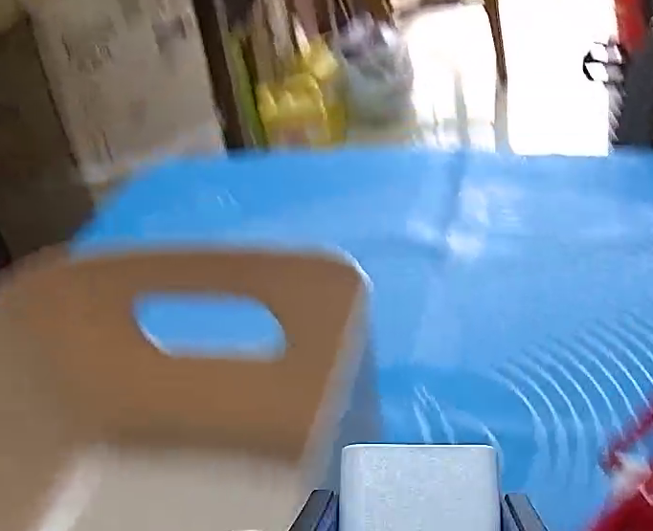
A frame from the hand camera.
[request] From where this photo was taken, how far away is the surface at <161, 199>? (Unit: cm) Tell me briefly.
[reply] Approximately 64.5 centimeters.
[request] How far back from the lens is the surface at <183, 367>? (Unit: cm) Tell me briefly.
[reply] Close to 35.4 centimeters.
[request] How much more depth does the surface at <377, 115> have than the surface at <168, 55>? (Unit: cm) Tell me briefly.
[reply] It's 62.6 centimeters deeper.
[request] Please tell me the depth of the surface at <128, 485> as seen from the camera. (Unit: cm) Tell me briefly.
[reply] The surface at <128, 485> sits about 36.0 centimeters away.
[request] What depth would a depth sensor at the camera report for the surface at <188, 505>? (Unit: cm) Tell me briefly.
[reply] Somewhere near 34.2 centimeters.
